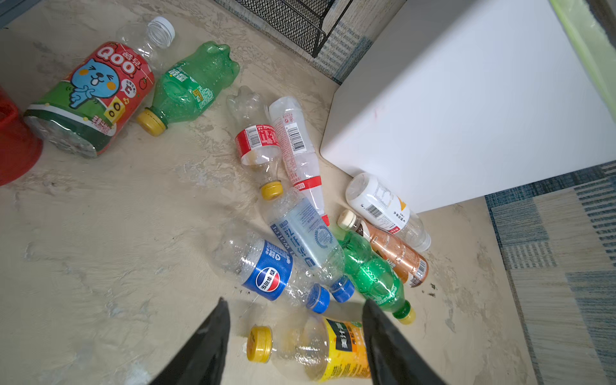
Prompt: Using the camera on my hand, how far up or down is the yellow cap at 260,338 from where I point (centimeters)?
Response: Approximately 14.2 cm down.

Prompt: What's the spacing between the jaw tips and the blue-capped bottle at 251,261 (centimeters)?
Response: Something like 15.1 cm.

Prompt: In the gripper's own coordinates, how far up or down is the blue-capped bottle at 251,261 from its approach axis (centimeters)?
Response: Move 8.5 cm down.

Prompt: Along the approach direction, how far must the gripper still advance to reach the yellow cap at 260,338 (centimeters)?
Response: It's 6.9 cm.

